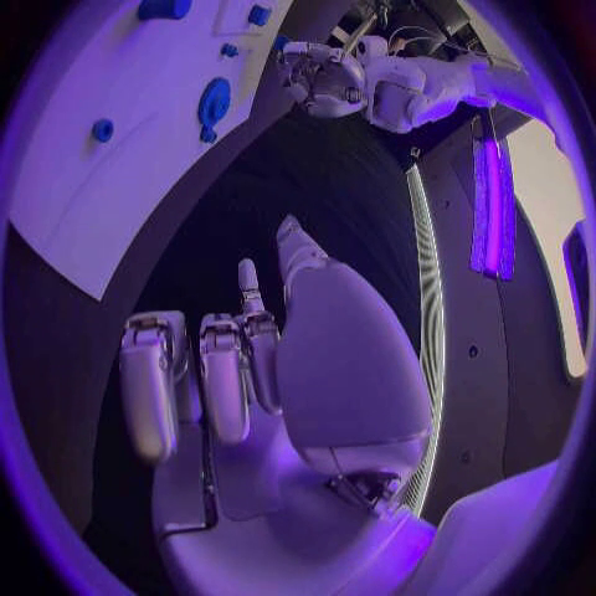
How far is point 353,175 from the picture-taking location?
1.157 m

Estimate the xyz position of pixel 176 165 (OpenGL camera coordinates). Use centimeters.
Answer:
(-16.6, 15.3, -17.9)

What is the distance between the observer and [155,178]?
0.151m

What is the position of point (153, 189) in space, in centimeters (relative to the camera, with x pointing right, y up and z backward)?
(-18.2, 11.5, -15.7)

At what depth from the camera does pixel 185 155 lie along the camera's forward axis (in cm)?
18.5

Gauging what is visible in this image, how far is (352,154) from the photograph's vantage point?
1250 mm

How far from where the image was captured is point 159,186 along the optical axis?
168mm

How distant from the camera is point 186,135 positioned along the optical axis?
160 millimetres

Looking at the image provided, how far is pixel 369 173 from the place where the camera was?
1.318 metres

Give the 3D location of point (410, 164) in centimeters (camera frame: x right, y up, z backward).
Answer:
(189.2, 172.9, -197.5)

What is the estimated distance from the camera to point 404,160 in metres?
1.986

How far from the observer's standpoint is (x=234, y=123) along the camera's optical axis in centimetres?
25.3
